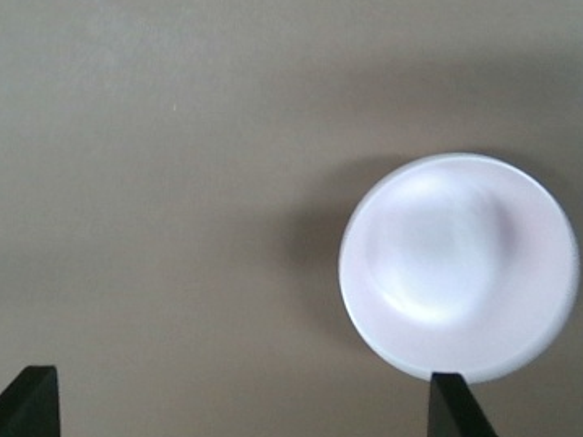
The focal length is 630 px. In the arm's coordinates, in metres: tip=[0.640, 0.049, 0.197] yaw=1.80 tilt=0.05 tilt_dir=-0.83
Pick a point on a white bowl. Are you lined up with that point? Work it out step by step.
White bowl: pixel (458, 250)
Going straight down, the gripper lands at: (282, 238)
Offset right in the image ≈ 0.100 m
Offset up in the image ≈ -0.007 m
Image right, in the arm's axes = (cos(yaw), sin(yaw)) = (cos(1.80), sin(1.80)) = (-0.227, 0.974)
Image up, in the arm's axes = (-sin(yaw), cos(yaw)) = (-0.974, -0.227)
Move = offset right * image right + offset up * image up = 0.100 * (-0.227, 0.974) + (-0.007) * (-0.974, -0.227) = (-0.016, 0.099) m
New position = tip + move = (0.640, 0.049) + (-0.016, 0.099) = (0.624, 0.148) m
Length of the move = sqrt((-0.016)^2 + 0.099^2) = 0.100 m
Lined up (within 0.02 m)? 0.100 >= 0.02, so no
